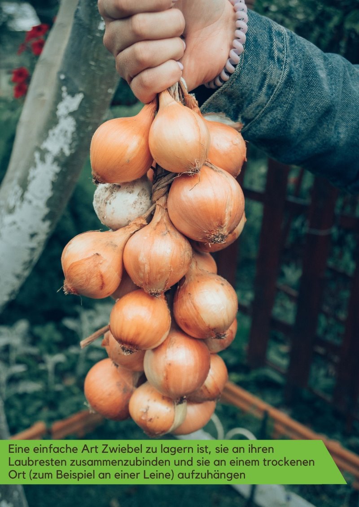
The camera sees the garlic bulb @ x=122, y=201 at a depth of 0.50 meters.
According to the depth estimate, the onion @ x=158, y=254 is 0.47 meters from the camera.
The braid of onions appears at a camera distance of 0.47 meters.
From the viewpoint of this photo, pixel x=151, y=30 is 0.46 meters away.
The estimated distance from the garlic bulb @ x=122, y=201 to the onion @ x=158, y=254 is 0.06 meters.
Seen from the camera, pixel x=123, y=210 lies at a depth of 0.50 meters.
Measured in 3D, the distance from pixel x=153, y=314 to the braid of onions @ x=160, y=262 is 0.05 meters.
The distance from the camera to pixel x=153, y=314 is 0.49 meters.
